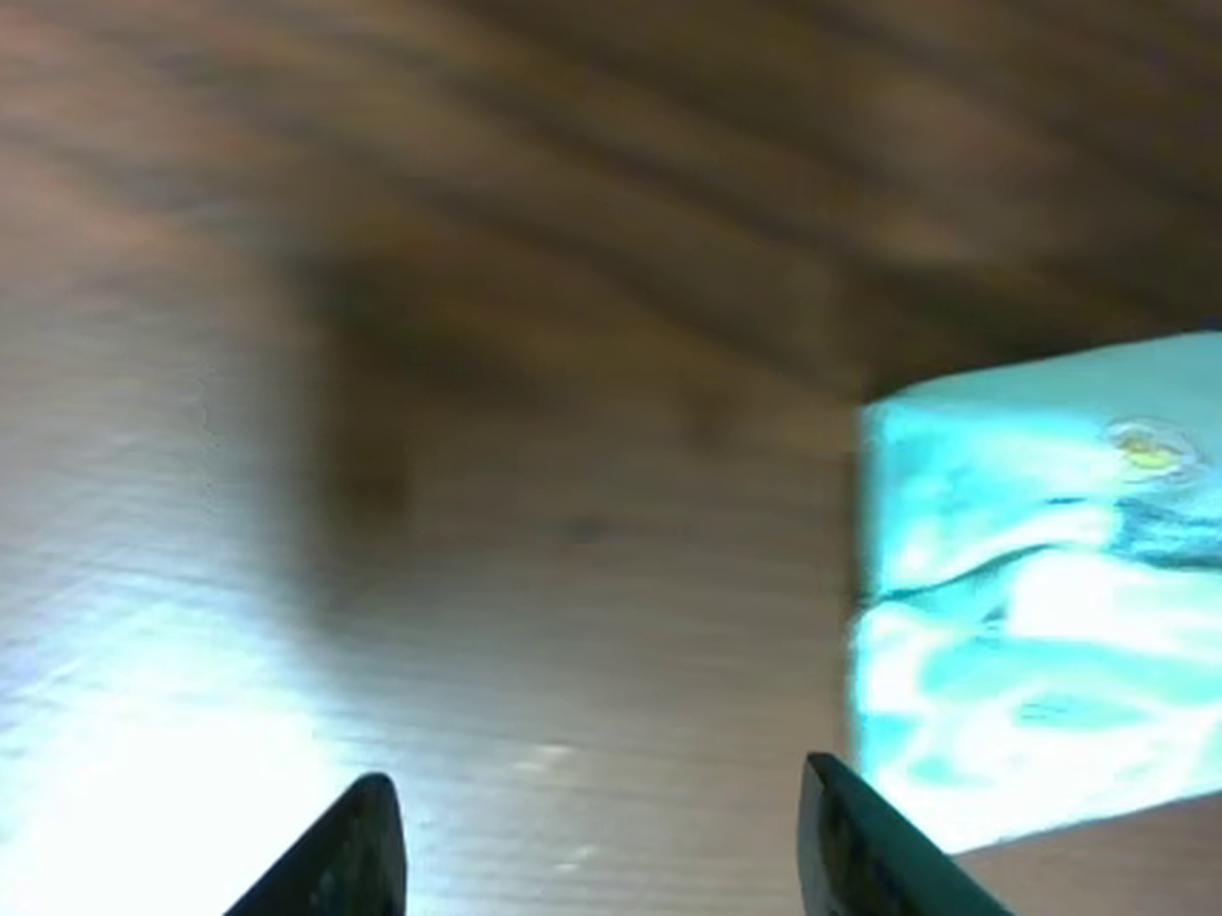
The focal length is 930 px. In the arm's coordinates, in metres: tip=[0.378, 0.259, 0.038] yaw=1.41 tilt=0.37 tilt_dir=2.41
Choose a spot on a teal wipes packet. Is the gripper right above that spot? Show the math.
Teal wipes packet: at (1180, 519)
Spot straight below the gripper: (517, 704)
Offset right in the picture ≈ 0.090 m
Offset up in the picture ≈ 0.029 m
Picture right, in the arm's axes = (cos(yaw), sin(yaw)) = (cos(1.41), sin(1.41)) = (0.160, 0.987)
Picture up, in the arm's axes = (-sin(yaw), cos(yaw)) = (-0.987, 0.160)
Move = offset right × picture right + offset up × picture up = 0.090 × (0.160, 0.987) + 0.029 × (-0.987, 0.160) = (-0.014, 0.093) m
New position = tip + move = (0.378, 0.259) + (-0.014, 0.093) = (0.364, 0.352) m
Distance to move = √((-0.014)² + 0.093²) = 0.094 m
Lined up (within 0.02 m)? 0.094 ≥ 0.02, so no
